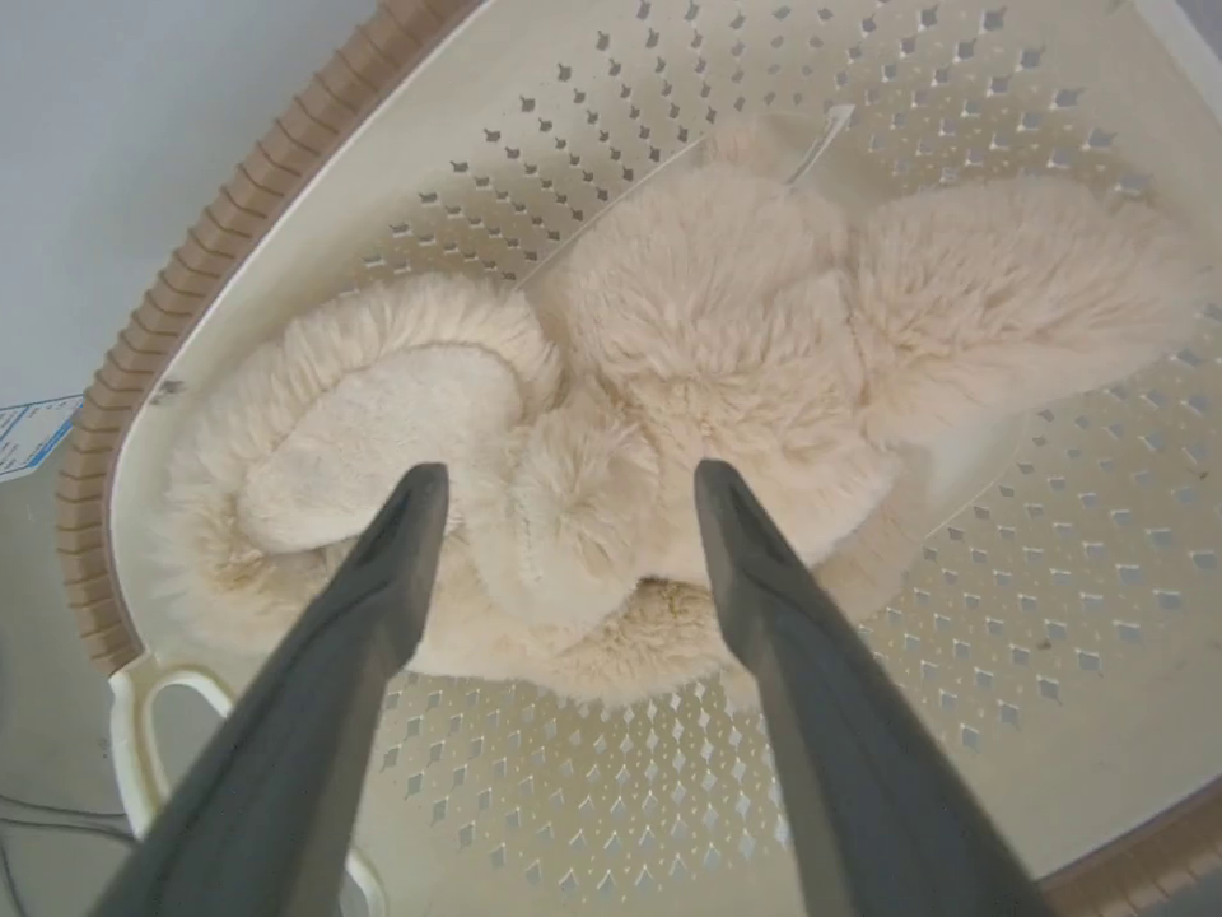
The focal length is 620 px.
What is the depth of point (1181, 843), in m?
0.119
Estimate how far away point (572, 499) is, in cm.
15.2
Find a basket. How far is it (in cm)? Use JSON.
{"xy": [1050, 535], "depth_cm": 19.9}
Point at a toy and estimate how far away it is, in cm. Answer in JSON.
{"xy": [721, 331], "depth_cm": 15.1}
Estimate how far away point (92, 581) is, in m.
0.166
